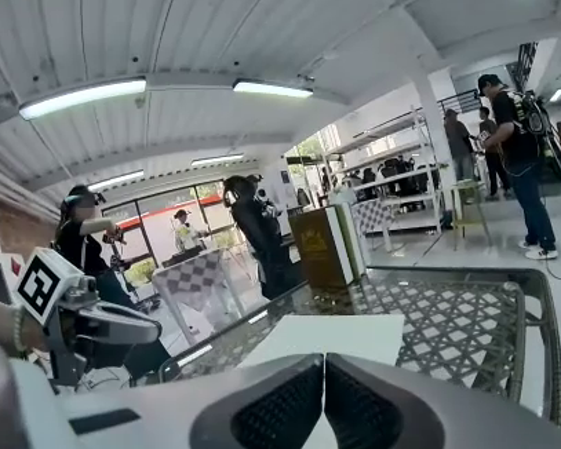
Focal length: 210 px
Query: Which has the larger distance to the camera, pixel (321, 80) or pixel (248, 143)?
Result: Pixel (248, 143) is further.
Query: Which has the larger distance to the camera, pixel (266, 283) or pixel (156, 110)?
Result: Pixel (156, 110) is further.
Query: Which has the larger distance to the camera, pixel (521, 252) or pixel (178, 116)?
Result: Pixel (178, 116) is further.
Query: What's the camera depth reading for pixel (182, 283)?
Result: About 157cm.
